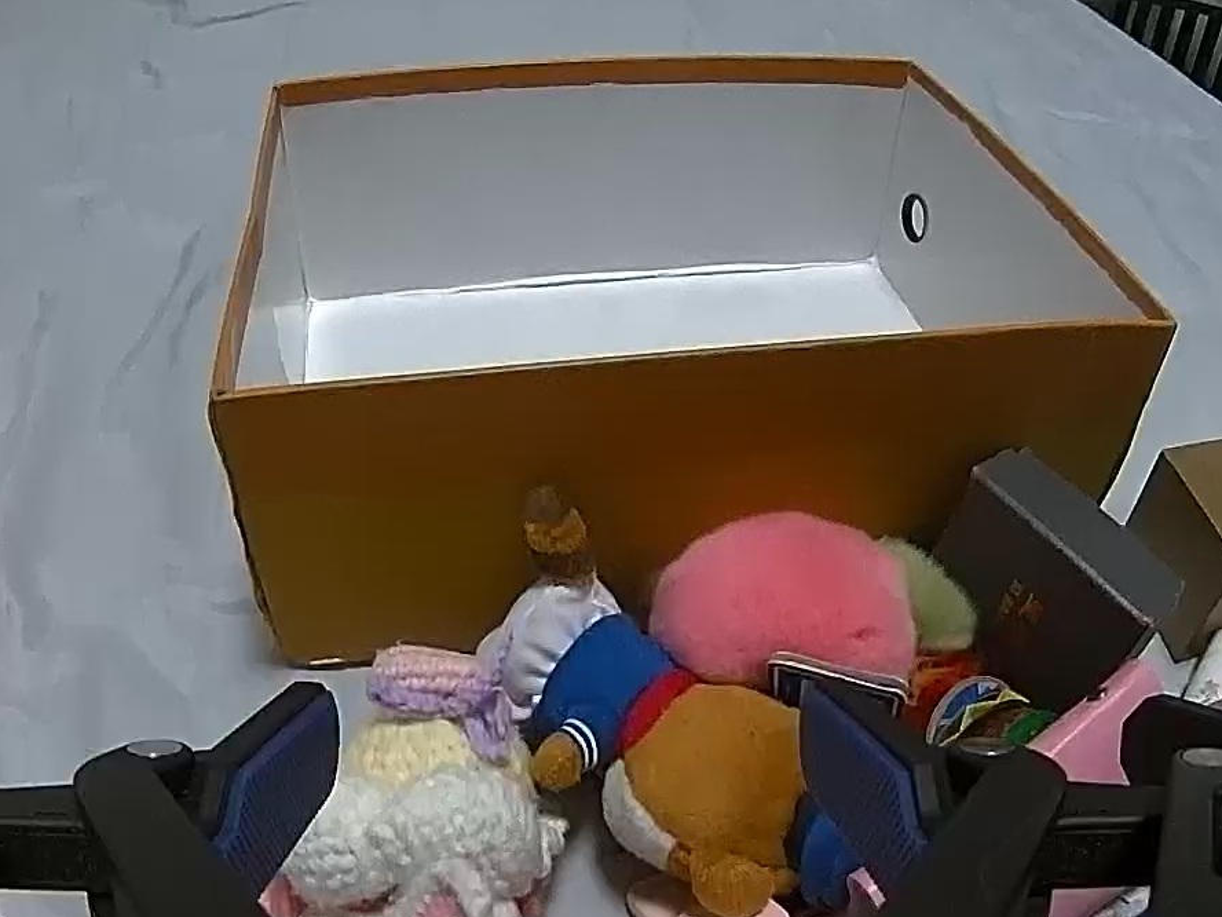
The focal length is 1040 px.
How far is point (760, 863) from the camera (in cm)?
24.2
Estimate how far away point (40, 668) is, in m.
0.312
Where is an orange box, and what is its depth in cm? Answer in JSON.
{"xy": [680, 291], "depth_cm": 47.7}
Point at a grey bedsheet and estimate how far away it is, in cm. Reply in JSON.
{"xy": [84, 105], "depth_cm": 65.1}
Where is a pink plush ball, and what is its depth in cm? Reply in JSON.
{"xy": [779, 583], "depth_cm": 27.9}
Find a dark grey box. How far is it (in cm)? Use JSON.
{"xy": [1069, 595], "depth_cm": 27.3}
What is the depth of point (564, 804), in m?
0.285
